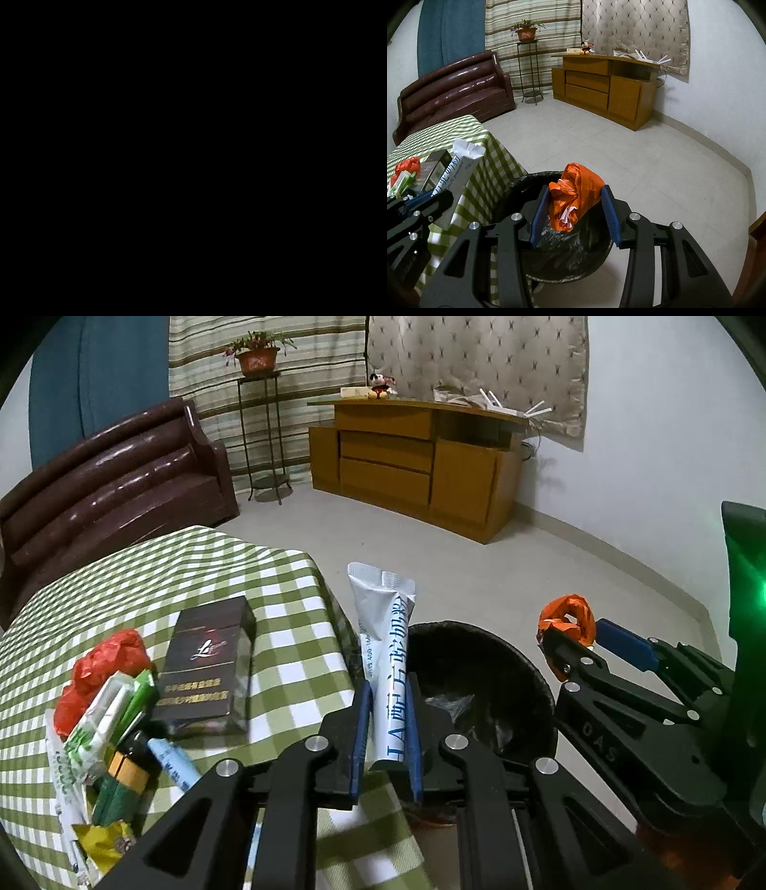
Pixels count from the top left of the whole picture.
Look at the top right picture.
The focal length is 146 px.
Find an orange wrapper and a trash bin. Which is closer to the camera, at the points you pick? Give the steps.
Orange wrapper: pixel (574, 196), depth ~ 9.6 cm
Trash bin: pixel (566, 265), depth ~ 20.7 cm
Compare the depths: 9.6 < 20.7
Answer: orange wrapper
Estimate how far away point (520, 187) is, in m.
0.27
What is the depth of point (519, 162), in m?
1.01
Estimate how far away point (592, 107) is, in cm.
154.9
